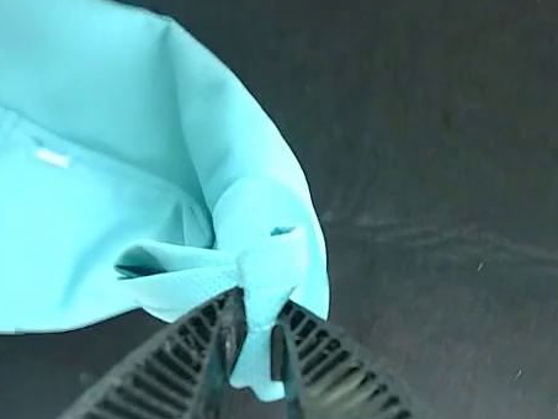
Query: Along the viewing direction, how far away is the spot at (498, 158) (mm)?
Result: 326
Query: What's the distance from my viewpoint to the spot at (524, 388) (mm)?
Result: 321
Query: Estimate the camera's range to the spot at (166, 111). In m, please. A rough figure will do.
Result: 0.26
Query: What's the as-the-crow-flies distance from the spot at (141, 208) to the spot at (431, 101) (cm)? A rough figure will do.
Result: 17
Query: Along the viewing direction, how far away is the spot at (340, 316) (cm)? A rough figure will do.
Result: 31
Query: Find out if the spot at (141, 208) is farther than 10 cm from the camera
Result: Yes.
